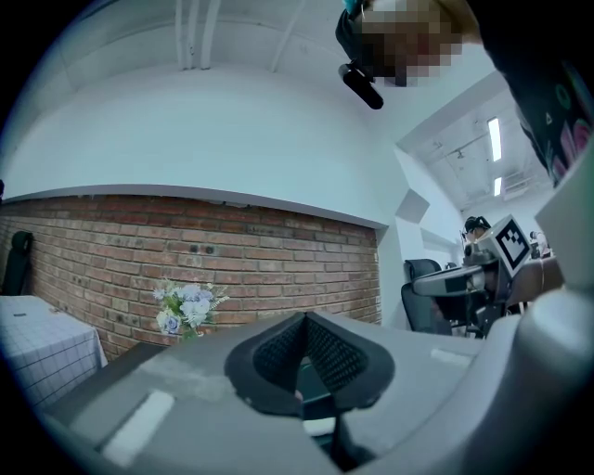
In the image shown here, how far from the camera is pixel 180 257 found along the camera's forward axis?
1.626 feet

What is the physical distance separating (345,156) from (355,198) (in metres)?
0.349

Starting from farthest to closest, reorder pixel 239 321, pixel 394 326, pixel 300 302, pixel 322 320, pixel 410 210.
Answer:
1. pixel 410 210
2. pixel 394 326
3. pixel 300 302
4. pixel 239 321
5. pixel 322 320

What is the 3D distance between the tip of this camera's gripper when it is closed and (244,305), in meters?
0.566

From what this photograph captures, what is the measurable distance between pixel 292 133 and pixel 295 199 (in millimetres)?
482

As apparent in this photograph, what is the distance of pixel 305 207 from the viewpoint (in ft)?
2.191

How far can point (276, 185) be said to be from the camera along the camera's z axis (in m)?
0.602

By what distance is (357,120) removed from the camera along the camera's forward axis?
1187 mm

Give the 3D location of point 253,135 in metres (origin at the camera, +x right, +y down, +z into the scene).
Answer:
(-0.242, -0.554, 0.616)

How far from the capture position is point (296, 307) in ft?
2.128

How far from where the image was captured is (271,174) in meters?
0.604

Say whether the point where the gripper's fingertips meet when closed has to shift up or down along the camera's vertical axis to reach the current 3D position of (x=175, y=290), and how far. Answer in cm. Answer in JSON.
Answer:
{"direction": "down", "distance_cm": 9.3}

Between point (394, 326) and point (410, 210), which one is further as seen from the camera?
point (410, 210)

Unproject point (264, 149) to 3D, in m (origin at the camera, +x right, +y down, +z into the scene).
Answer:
(-0.180, -0.459, 0.620)

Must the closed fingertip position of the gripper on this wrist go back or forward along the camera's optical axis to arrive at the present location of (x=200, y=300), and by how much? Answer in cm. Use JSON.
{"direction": "forward", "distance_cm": 22.7}

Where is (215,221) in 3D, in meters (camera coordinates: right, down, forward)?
(-0.390, -0.092, 0.590)

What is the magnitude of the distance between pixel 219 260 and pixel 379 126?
1714mm

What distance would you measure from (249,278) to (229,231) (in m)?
0.236

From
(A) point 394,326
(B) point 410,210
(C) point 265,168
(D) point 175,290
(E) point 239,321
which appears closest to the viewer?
(D) point 175,290

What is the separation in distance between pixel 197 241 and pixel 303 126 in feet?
3.070

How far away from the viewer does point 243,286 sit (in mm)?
579

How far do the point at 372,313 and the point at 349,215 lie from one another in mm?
676

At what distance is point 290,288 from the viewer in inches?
25.99

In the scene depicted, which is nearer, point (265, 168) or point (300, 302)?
point (265, 168)

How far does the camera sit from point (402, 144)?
2.991ft

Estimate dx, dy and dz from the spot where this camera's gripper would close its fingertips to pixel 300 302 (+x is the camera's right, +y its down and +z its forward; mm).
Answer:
(-6, 255, 551)

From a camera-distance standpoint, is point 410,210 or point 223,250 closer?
point 223,250
